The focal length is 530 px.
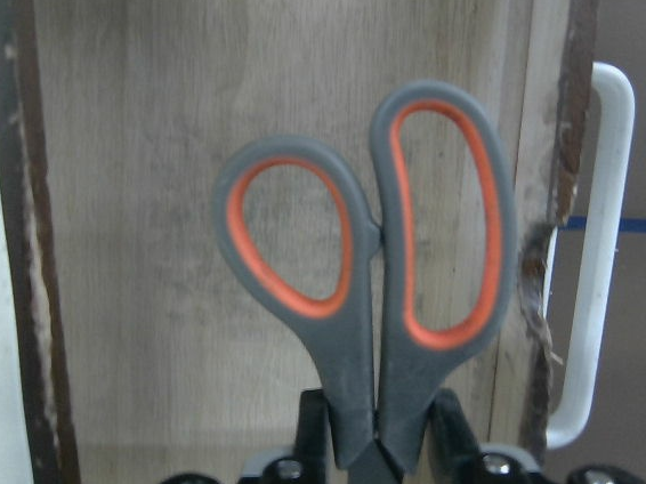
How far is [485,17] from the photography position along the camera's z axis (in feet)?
0.753

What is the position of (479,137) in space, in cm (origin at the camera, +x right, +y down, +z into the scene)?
(4.3, -2.8, 14.2)

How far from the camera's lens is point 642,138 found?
35.2cm

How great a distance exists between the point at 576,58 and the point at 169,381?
0.223 meters

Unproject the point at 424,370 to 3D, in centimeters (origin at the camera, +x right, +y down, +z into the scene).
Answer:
(2.8, 3.5, 14.5)

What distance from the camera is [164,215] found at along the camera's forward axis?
244 millimetres

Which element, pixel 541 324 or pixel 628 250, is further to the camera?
pixel 628 250

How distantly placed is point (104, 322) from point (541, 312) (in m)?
0.194

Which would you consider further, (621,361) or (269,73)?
(621,361)

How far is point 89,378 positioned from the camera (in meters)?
0.258

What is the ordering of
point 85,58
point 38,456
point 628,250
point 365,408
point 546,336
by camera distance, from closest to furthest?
1. point 365,408
2. point 38,456
3. point 546,336
4. point 85,58
5. point 628,250

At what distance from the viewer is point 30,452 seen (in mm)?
173

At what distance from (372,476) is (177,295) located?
136 millimetres

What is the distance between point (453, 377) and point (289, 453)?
0.473ft

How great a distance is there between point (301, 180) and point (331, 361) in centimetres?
11.7

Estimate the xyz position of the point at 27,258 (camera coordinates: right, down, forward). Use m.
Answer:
(-0.089, 0.005, 0.162)

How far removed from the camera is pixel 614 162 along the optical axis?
213 millimetres

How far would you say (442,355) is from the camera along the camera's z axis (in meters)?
0.145

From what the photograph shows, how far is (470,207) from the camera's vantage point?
0.806 ft

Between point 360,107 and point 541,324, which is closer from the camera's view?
point 541,324

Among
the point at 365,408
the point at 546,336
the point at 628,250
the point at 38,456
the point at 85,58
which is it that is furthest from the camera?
the point at 628,250

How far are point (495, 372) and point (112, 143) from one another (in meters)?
0.196

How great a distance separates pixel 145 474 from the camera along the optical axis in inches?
10.60
